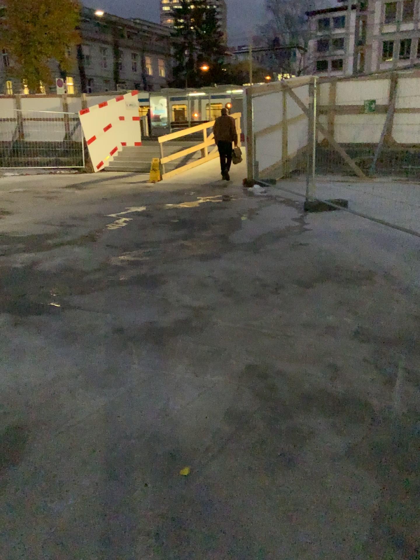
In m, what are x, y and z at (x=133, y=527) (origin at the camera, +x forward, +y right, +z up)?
(1.82, -0.30, -1.00)

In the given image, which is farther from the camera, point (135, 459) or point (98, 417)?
point (98, 417)

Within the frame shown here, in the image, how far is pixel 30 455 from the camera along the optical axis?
222 centimetres

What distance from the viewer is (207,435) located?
231 cm

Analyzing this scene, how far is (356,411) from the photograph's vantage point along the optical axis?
8.00 feet

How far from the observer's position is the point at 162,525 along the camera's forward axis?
71.9 inches

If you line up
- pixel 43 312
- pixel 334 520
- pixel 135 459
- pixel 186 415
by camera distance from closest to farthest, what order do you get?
1. pixel 334 520
2. pixel 135 459
3. pixel 186 415
4. pixel 43 312

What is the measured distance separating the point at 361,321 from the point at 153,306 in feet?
5.49

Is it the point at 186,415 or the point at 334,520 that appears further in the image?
the point at 186,415

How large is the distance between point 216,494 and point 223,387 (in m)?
0.81

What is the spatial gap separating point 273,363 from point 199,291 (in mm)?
1415

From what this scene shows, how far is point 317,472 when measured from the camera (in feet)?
6.71

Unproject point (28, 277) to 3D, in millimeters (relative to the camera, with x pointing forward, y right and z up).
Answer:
(4777, -1865, -41)

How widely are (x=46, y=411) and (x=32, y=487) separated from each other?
0.58m

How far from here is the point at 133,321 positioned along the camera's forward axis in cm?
363

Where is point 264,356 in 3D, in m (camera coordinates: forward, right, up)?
(3.05, 0.37, -0.54)

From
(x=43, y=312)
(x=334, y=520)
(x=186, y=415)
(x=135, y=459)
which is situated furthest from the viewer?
(x=43, y=312)

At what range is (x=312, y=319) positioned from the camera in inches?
140

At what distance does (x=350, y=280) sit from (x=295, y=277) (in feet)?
1.65

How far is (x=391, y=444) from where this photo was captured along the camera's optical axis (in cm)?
219

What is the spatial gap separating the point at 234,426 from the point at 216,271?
8.14 ft

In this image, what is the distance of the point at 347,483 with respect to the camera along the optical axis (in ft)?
6.50
